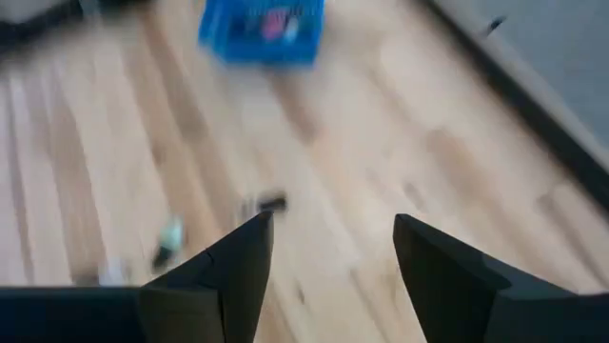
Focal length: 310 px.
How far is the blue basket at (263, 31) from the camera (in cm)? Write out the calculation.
Actual span ~ 14.7 cm
Edges: (199, 31), (321, 31)
Span in pixels = 321 - 199 = 122 px
Distance = focal length * actual span / span in pixels = 310 * 14.7 / 122 = 37.4 cm
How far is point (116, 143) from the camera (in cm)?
39.9
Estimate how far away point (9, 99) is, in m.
0.447
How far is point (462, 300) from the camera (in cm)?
6.6
